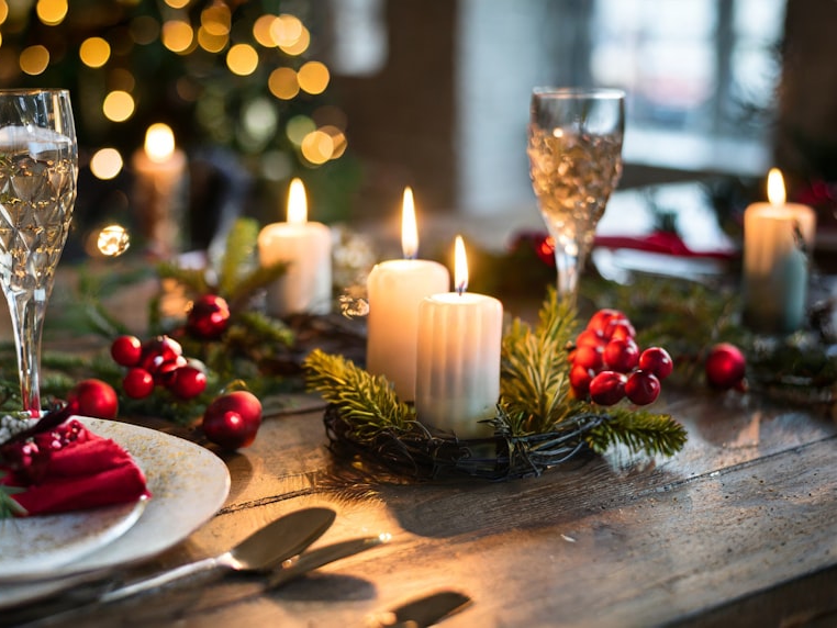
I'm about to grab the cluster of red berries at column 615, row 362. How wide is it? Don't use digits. Six centimetres.
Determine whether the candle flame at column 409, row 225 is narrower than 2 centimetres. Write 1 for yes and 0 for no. 1
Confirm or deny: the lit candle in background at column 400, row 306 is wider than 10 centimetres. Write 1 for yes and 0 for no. 0
